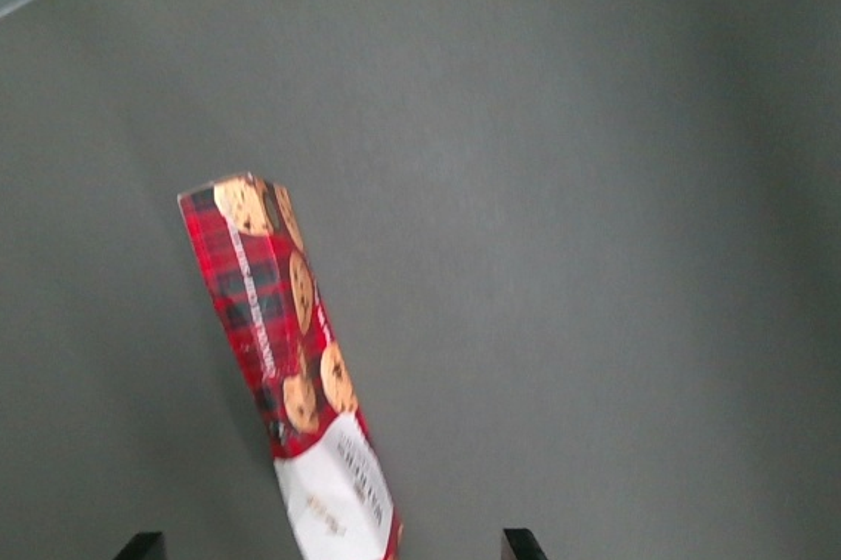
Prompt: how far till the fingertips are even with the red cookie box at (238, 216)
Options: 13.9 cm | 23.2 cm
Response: 13.9 cm

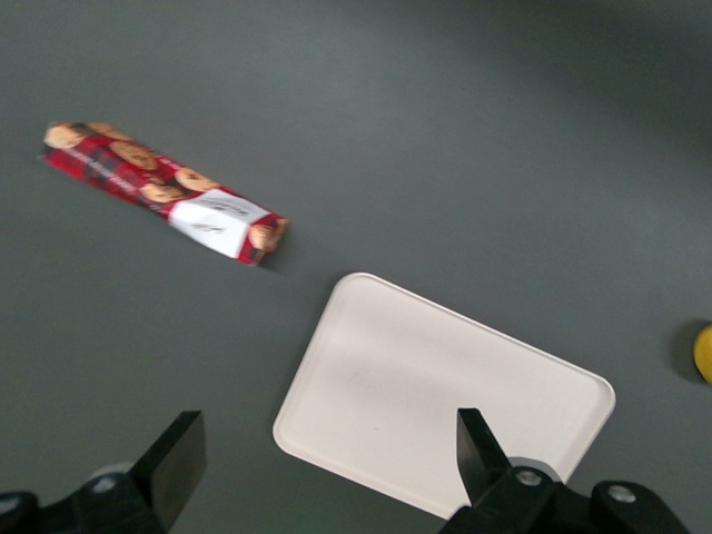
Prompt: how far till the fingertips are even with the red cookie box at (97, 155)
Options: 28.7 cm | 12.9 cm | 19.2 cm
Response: 28.7 cm

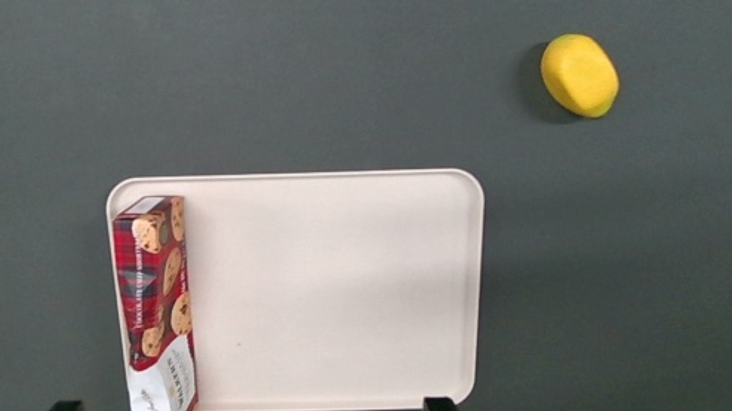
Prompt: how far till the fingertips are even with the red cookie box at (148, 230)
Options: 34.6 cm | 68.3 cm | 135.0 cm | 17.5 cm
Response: 34.6 cm

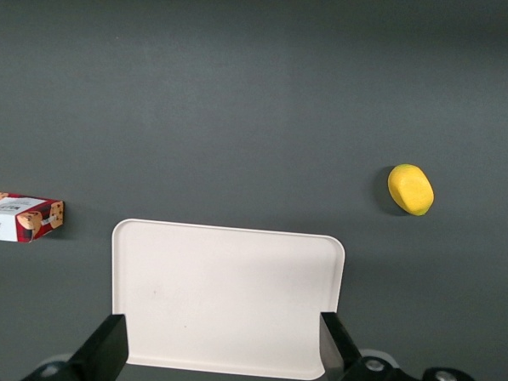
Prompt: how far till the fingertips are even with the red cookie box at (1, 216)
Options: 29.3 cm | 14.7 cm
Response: 29.3 cm

